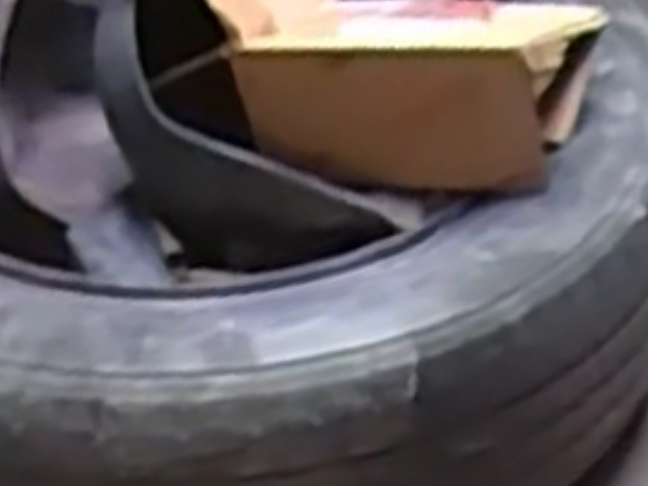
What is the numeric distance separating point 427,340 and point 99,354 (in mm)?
159

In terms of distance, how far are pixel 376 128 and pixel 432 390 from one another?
16.1 cm

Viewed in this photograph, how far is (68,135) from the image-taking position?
121.1 cm

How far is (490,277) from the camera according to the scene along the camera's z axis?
2.904 feet

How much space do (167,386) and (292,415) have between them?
61 mm

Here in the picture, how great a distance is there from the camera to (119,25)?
99.9 centimetres

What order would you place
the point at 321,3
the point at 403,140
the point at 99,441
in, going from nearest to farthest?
1. the point at 99,441
2. the point at 403,140
3. the point at 321,3

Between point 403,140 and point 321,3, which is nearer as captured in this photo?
point 403,140

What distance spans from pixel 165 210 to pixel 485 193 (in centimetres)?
18.7

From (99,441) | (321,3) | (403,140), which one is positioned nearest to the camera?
(99,441)

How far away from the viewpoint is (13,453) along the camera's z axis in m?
0.87

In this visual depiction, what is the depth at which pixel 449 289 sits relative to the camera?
2.903ft

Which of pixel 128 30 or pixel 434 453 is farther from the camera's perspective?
pixel 128 30

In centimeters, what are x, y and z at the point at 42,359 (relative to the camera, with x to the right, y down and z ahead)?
(-13.6, 5.6, 86.7)

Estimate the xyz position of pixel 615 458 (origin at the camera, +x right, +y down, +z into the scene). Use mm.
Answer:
(169, 125, 1026)

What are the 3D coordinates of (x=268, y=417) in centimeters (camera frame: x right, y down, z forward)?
(-2.6, 8.3, 84.9)

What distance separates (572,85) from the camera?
0.99 meters

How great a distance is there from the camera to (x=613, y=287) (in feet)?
3.04

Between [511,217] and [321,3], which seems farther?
[321,3]

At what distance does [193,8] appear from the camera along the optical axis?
0.98 m

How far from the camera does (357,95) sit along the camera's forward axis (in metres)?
0.93

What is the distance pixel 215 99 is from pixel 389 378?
205 mm

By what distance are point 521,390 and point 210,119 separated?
0.767 ft
